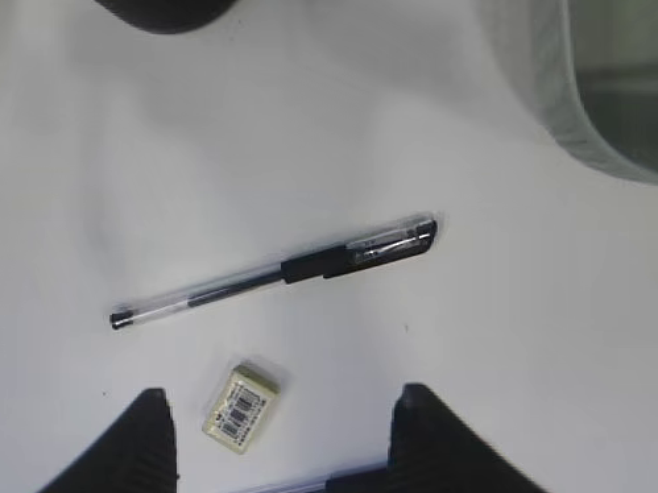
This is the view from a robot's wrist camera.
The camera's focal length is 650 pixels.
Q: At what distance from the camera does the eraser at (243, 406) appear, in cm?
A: The camera is 28.3 cm from the eraser at (243, 406).
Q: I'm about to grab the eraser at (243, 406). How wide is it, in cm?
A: Approximately 2.2 cm.
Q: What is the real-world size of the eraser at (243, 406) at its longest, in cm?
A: Around 3.5 cm long.
